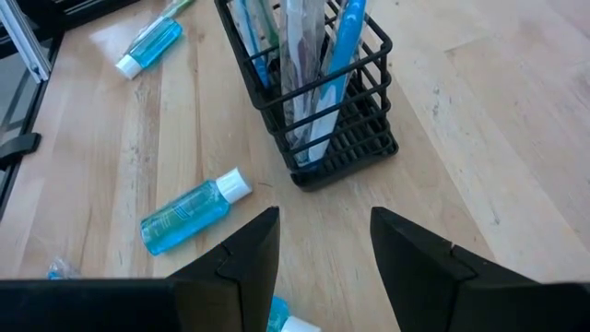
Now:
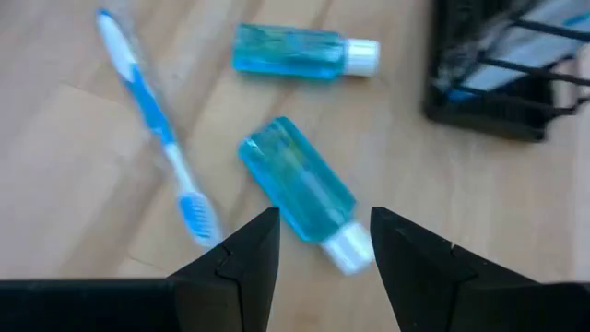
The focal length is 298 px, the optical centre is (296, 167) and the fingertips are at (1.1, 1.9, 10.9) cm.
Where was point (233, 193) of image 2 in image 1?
out of view
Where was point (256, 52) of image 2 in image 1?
[163, 234]
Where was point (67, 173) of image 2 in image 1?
out of view
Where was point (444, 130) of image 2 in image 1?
[327, 191]
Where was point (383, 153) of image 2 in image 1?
[293, 241]
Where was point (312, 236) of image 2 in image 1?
out of view
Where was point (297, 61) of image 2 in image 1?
[196, 217]
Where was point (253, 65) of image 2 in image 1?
[168, 242]
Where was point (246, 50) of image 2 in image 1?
[155, 239]
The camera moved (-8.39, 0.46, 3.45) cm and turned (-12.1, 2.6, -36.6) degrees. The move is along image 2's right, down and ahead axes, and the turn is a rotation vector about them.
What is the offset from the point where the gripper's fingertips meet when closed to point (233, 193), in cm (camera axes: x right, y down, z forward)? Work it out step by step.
Same point in image 1: out of view, so can't triangulate
Depth by eye: about 17.3 cm
Right of the camera = (x - centre x) * depth / focal length = (233 - 296) * 17.3 / 298 = -3.7 cm
Down from the camera = (y - centre y) * depth / focal length = (193 - 167) * 17.3 / 298 = 1.5 cm
Offset = (right, down, depth) - fingertips = (-3.7, 1.5, 17.3) - (1.1, 1.9, 10.9) = (-4.8, -0.4, 6.4) cm
Between the fingers? no
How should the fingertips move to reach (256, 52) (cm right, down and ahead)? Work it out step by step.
Same point in image 1: (163, 234)
Lens distortion: small
Without the rotation = (163, 234) rotated by (12.1, -2.6, 36.6) degrees = (152, 76)
Disparity in x = 152 - 256 = -104 px
Pixels from centre = 152 - 296 = -144 px
Depth = (focal length * move right - pixels from centre * move ahead) / disparity = (298 * (-8.39) - (-144) * 3.45) / (-104) = (-2500.22 - (-496.8)) / (-104) = -2003.42 / (-104) = 19.3 cm
Right of the camera = (x - centre x) * depth / focal length = (256 - 296) * 19.3 / 298 = -2.6 cm
Down from the camera = (y - centre y) * depth / focal length = (52 - 167) * 19.3 / 298 = -7.4 cm
Offset = (right, down, depth) - fingertips = (-2.6, -7.4, 19.3) - (1.1, 1.9, 10.9) = (-3.7, -9.3, 8.4) cm
Between the fingers? no
